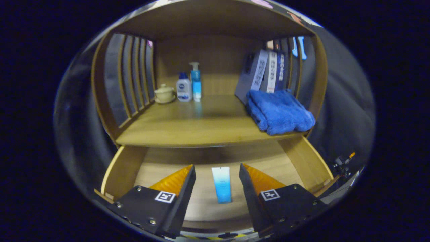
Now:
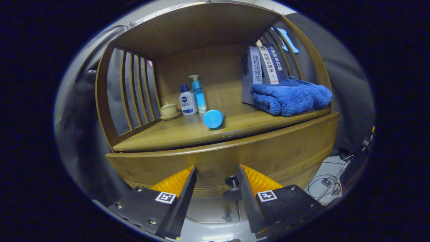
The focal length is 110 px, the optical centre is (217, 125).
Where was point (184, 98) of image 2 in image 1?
[182, 86]
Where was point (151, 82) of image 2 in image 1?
[148, 65]
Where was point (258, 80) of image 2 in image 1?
[257, 85]
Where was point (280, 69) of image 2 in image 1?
[280, 79]
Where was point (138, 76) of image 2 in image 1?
[137, 60]
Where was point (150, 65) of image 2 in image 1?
[150, 45]
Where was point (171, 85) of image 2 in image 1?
[169, 67]
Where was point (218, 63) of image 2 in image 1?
[222, 53]
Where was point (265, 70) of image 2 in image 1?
[266, 76]
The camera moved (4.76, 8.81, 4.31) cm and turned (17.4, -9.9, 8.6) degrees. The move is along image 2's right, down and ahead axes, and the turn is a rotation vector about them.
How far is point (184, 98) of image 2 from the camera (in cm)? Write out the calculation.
In image 1: (182, 86)
Lens distortion: too large to triangulate
Depth: about 39.3 cm
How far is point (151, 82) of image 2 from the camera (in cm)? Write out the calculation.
In image 1: (148, 65)
Lens distortion: too large to triangulate
Depth: about 42.0 cm
